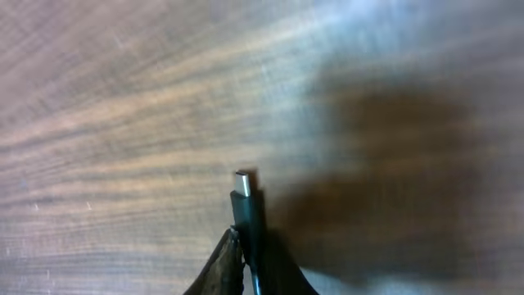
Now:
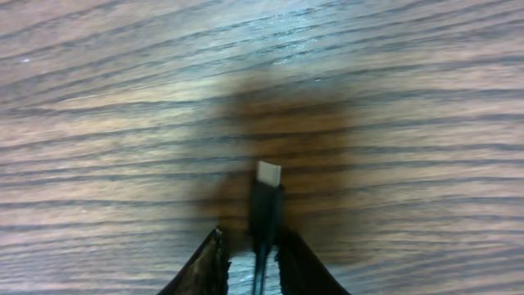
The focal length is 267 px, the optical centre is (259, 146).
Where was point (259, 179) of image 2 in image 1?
moved
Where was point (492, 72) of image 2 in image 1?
out of view
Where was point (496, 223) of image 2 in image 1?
out of view
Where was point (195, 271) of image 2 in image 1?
on the gripper
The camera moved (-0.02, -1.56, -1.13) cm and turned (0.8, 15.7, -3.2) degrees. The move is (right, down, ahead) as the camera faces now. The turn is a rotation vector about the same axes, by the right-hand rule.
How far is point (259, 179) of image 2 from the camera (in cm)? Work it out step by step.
In image 1: it moved, so can't triangulate
Depth ≈ 9.3 cm
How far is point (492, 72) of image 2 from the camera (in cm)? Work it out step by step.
In image 1: out of view, so can't triangulate
Depth ≈ 8.4 cm
